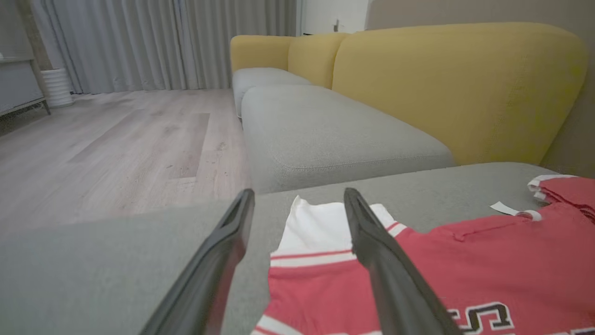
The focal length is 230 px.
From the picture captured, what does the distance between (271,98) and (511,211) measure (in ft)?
3.090

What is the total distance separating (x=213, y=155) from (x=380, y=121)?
3.166 feet

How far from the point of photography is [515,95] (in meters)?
0.554

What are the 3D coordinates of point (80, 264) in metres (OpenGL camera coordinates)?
(-0.239, -0.095, -0.239)

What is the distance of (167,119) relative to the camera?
6.272ft

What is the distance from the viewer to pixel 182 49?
2925 mm

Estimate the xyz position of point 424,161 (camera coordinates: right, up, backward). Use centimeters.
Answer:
(34.4, 4.3, -61.0)

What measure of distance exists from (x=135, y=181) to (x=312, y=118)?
91.0cm

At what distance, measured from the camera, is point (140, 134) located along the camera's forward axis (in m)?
1.602

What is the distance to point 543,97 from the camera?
21.85 inches

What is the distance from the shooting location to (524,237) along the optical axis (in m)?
0.259

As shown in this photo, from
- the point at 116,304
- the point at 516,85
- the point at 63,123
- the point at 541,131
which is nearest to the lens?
the point at 116,304

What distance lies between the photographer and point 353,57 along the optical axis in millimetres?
1241

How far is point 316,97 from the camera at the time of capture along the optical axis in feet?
3.526

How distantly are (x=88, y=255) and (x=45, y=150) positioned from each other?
1734 millimetres

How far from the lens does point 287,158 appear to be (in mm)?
559

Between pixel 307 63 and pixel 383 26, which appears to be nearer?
pixel 383 26

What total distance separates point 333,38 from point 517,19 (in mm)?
993

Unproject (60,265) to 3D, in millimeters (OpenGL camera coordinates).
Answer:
(-262, -97, -237)

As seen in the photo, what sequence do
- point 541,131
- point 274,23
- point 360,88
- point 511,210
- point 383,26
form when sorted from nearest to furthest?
point 511,210 < point 541,131 < point 360,88 < point 383,26 < point 274,23

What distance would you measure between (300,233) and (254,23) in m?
3.510

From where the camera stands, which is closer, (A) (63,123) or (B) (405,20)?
(B) (405,20)

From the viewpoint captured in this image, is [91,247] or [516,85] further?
[516,85]
